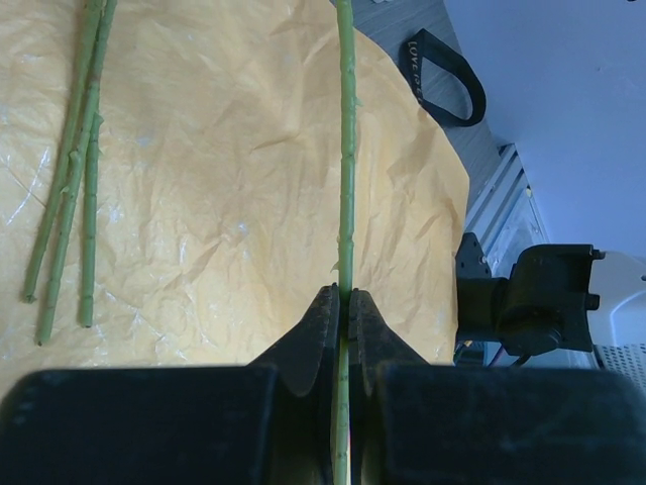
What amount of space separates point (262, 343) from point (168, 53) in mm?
191

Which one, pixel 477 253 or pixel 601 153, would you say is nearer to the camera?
pixel 477 253

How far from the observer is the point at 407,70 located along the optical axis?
0.449 m

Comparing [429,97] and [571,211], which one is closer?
[429,97]

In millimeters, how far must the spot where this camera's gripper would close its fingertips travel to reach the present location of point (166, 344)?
144

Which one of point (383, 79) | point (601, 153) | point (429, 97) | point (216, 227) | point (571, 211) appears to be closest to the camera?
point (216, 227)

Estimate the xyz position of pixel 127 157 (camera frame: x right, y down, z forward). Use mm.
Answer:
(-107, -47, 246)

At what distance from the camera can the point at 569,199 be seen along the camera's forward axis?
2.073 ft

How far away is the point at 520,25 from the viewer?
53.1 cm

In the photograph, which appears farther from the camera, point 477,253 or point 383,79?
point 477,253

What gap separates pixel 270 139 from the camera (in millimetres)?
311

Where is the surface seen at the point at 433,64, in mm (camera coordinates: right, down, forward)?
(126, -203, 488)

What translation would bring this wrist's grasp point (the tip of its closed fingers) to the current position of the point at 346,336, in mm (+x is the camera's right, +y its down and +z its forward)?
(0, 4, -45)

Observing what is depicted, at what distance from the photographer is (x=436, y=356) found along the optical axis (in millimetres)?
371

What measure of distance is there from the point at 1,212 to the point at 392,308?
26.2cm

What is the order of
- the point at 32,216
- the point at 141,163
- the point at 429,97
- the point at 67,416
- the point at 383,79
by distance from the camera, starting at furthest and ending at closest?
the point at 429,97, the point at 383,79, the point at 141,163, the point at 32,216, the point at 67,416

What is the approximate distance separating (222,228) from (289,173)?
0.067m

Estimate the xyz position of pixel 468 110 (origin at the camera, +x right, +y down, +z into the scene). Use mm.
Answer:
(184, -166, 537)

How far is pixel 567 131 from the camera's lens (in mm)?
576

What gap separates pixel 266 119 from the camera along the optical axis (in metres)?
0.312

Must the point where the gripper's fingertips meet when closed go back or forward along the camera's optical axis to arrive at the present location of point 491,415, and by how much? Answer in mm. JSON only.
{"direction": "back", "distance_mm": 118}

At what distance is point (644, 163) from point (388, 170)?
0.412 m

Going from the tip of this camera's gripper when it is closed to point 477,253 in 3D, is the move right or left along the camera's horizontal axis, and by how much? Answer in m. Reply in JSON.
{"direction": "right", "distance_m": 0.174}

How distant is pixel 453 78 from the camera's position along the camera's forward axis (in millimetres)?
521

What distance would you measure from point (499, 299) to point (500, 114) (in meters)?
0.336

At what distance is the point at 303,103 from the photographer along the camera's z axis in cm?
33.3

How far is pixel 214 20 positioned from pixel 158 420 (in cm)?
31.3
